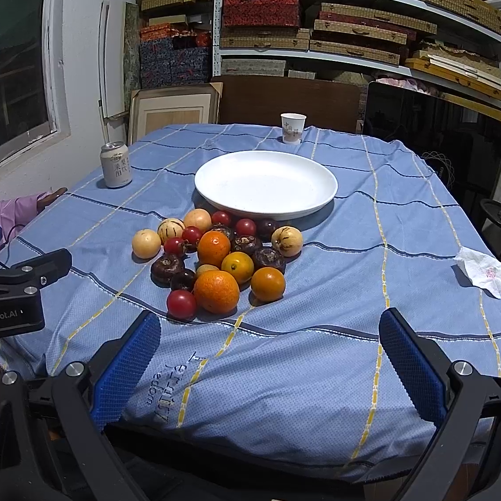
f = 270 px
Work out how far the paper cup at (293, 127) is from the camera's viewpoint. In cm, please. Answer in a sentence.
Looking through the camera, the paper cup at (293, 127) is about 72.8 cm away.
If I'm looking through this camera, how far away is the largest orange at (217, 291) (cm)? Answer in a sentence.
Measured from the camera, the largest orange at (217, 291) is 26.1 cm away.
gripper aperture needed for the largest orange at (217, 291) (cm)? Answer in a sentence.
Side to side, the width of the largest orange at (217, 291) is about 4.7 cm.
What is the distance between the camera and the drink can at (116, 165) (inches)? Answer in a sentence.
The z-distance from the camera to the drink can at (116, 165) is 18.9 in.
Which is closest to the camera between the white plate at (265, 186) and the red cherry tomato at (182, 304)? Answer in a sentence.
Of the white plate at (265, 186) and the red cherry tomato at (182, 304), the camera is closer to the red cherry tomato.
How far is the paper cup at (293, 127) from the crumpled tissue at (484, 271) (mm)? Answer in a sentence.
The distance from the paper cup at (293, 127) to the crumpled tissue at (484, 271) is 606 mm.
